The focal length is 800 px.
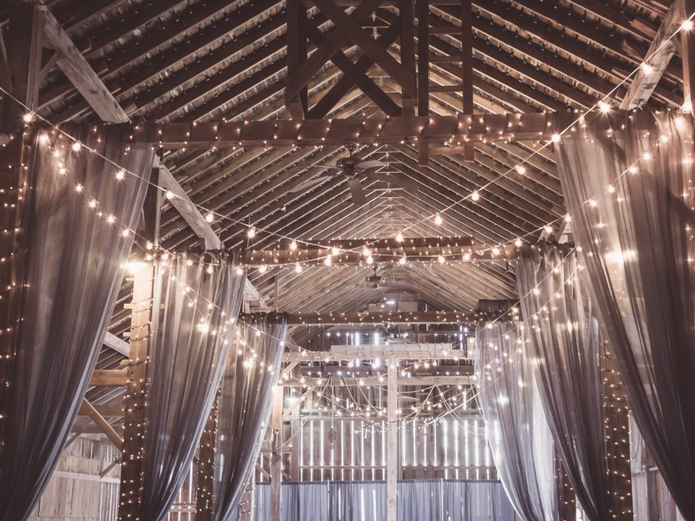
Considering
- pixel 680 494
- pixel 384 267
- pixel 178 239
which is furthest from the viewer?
pixel 384 267

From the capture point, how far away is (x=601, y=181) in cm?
498

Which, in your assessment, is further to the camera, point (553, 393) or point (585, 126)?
point (553, 393)

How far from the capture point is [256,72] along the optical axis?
814 cm

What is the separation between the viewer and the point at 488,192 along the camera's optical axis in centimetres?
1064

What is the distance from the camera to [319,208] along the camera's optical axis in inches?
468

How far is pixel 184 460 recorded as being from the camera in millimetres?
6479

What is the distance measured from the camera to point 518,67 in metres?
7.62

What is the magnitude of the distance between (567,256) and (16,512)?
482 cm

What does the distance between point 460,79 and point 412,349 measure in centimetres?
710

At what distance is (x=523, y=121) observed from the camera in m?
5.29

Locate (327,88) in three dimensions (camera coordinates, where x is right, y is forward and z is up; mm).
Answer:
(-228, 9201, 1973)

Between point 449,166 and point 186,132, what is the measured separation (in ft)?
17.8

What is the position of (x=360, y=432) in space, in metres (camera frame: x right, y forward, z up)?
(0.30, 18.26, -3.92)

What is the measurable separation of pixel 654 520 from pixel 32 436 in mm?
10023

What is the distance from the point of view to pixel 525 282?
734cm

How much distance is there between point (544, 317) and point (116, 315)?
264 inches

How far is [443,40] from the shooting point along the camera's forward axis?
26.7ft

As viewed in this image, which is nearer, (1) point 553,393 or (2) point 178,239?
(1) point 553,393

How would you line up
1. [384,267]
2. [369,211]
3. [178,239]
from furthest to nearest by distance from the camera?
[384,267], [369,211], [178,239]

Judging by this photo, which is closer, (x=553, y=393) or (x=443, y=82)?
(x=553, y=393)

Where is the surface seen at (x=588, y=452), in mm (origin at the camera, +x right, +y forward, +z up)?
(1920, 6347, -1533)

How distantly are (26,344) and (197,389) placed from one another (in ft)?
6.88
